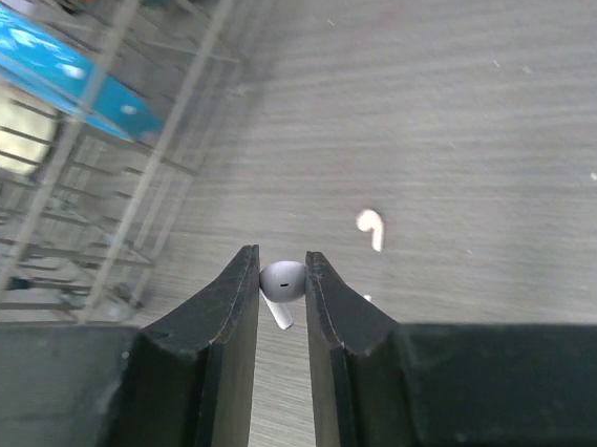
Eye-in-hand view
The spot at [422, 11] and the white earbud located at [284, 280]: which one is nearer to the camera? The white earbud located at [284, 280].
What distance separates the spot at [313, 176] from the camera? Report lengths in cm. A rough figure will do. ~36 cm.
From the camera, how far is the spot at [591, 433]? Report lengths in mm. ~30 mm.
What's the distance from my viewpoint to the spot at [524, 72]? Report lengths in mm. ~301 mm.
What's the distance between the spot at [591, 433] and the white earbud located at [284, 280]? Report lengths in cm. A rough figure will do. ~12 cm.
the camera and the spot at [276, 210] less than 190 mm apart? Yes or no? No.
